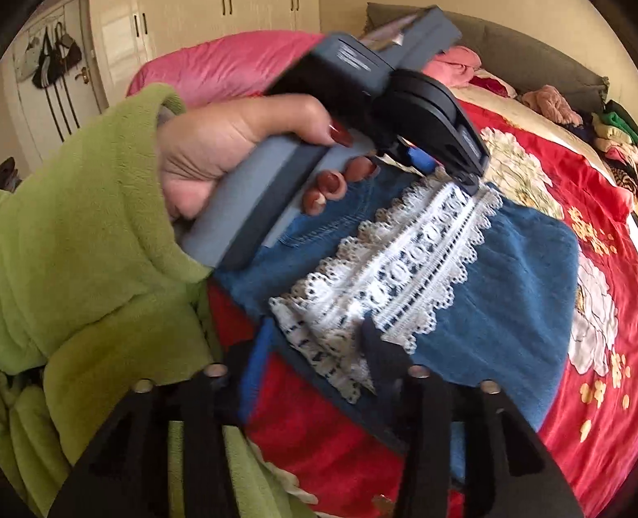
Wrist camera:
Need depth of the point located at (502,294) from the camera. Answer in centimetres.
12.3
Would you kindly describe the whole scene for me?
This is a bedroom where someone in a fuzzy green sleeve is holding a grey and black handheld gripper over a folded denim item and white lace fabric. They lie on a bed with a red floral cover, with a shiny pink pillow or cushion and piles of folded clothes further back. Pale cupboards and a white door with dark items hanging on it are in the background.
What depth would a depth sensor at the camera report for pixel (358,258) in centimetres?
13.5
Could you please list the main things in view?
Handheld gripper, hand, green sleeve, denim, white lace, red floral bed cover, pink cushion, grey headboard, clothes piles, cupboards, door, black gripper jaws.
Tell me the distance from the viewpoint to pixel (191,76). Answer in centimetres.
42.0
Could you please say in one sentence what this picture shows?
A person's hand holds a grey and black gripper device over folded blue denim with white lace on a bed with a red floral cover, while another gripper's black jaws reach in from the bottom edge.
